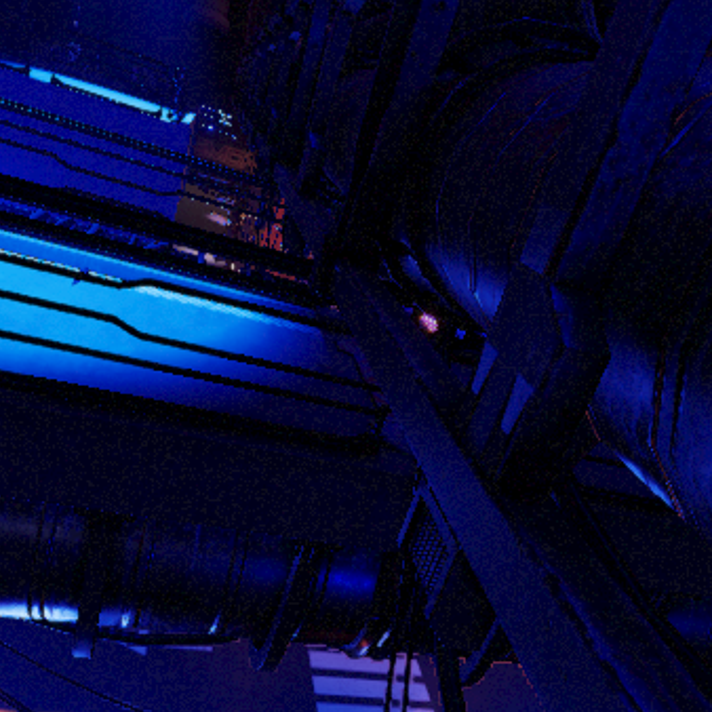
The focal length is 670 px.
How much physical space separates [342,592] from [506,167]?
4018 mm

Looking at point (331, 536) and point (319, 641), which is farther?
point (319, 641)

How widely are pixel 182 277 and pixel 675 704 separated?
7.45m

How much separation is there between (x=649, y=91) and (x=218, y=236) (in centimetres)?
315

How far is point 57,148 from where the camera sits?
1796 centimetres

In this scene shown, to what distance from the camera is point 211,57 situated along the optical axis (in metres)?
44.5

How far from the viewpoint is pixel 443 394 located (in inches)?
87.8

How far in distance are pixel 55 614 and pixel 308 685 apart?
52.8 ft

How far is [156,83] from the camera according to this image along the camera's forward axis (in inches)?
1036

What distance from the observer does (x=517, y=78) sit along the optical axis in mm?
3344

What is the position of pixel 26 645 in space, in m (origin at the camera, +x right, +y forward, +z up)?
(-8.97, 17.85, -7.95)

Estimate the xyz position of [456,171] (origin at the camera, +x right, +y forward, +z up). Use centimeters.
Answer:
(47, 323, 83)

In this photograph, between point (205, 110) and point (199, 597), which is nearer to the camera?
point (199, 597)

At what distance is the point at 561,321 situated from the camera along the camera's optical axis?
1.58 meters

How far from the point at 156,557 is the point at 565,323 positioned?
4429mm

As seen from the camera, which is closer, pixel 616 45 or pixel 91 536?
pixel 616 45

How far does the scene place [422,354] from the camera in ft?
8.53

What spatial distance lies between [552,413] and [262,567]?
425 centimetres

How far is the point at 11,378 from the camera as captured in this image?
4350 millimetres

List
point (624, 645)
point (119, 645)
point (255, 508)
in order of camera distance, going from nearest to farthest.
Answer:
point (624, 645) → point (255, 508) → point (119, 645)

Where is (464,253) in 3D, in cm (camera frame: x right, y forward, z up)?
(49, 306, 44)

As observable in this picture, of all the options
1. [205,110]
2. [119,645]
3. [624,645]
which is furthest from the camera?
[205,110]

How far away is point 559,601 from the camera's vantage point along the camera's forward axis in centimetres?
128
